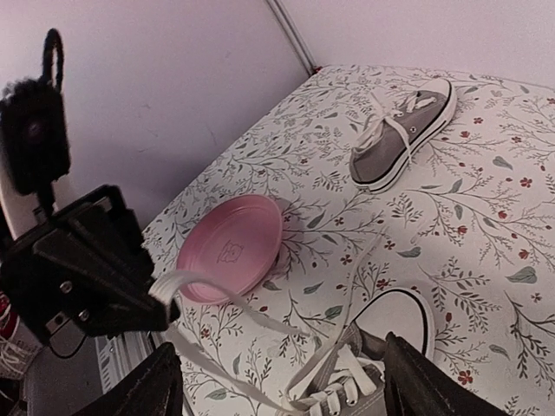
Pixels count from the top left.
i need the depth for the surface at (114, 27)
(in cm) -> ~51.8 cm
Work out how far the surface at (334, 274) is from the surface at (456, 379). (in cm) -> ~18.4 cm
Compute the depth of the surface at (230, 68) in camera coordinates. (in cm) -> ~71.2 cm
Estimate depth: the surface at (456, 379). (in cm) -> ~19.6 cm
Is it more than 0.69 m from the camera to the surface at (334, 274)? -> no
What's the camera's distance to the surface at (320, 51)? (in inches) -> ~29.5 in
